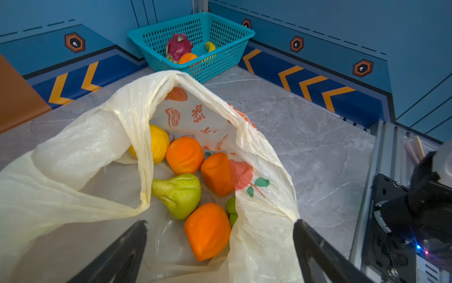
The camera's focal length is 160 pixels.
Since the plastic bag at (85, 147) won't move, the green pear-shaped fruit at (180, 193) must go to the left in the image to meet it.
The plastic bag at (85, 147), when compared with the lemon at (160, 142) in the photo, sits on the left.
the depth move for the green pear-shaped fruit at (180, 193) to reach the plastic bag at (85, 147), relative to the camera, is closer
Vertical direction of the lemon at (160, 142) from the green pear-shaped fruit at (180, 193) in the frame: up
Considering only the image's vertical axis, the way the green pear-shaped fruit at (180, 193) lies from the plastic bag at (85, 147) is down.
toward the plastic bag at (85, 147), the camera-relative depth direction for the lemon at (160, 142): closer
